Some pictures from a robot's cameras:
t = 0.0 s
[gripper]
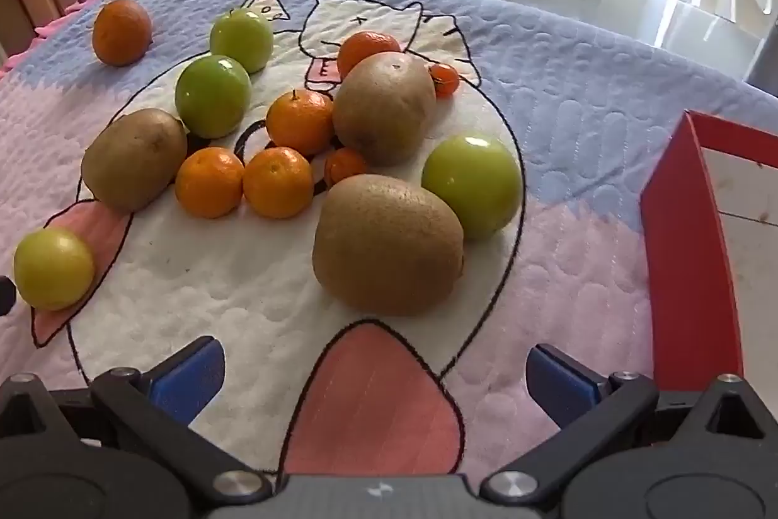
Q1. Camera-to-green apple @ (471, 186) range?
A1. 8.0 inches

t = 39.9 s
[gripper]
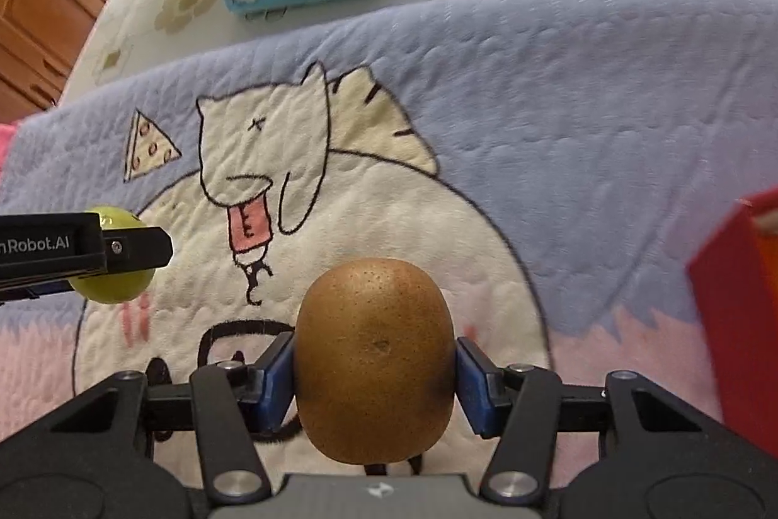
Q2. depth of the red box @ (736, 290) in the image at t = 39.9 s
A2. 5.0 inches

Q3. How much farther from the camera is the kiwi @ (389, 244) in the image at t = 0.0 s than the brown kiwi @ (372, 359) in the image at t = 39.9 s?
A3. 2.9 inches

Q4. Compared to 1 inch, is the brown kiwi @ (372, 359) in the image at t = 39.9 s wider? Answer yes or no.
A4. yes

